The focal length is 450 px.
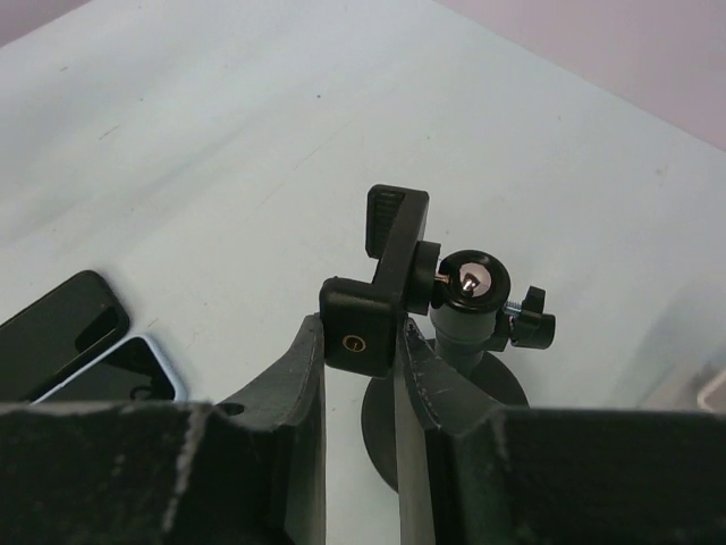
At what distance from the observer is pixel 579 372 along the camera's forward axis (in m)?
0.316

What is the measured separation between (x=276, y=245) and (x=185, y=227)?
0.091m

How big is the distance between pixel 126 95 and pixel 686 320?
1.936 feet

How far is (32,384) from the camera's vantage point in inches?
13.14

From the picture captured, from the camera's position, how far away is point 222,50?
0.523 metres

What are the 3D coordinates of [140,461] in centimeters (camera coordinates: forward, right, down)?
(3.3, -1.7, 1.4)

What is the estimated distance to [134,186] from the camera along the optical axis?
0.433 m

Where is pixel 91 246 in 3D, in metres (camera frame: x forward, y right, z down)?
(0.403, -0.254, -0.026)

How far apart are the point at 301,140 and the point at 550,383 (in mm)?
318

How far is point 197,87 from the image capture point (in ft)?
1.625

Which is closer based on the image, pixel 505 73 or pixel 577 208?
pixel 577 208

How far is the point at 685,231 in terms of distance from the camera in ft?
1.188

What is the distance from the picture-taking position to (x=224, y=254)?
15.25 inches

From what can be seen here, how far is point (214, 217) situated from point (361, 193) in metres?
0.136

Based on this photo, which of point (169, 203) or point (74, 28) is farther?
point (74, 28)

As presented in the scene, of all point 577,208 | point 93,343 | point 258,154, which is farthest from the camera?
point 258,154

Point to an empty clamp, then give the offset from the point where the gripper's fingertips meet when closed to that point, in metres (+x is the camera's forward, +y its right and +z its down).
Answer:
[361,329], offset (-0.016, -0.001, -0.001)

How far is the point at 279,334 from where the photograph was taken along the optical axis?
1.144 ft
